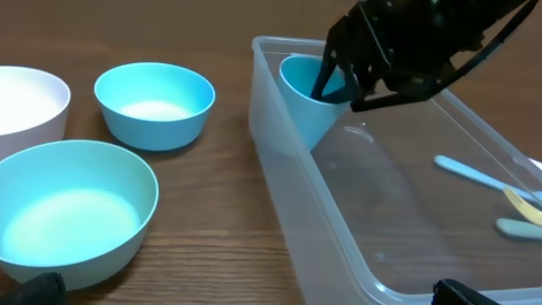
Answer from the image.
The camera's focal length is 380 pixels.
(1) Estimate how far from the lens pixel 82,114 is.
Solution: 39.8 cm
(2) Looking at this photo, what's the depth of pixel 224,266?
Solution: 28.0 cm
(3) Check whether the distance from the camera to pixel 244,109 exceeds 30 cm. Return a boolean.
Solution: true
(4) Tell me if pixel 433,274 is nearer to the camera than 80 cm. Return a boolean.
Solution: true
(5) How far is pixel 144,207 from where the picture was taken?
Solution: 28.1 cm
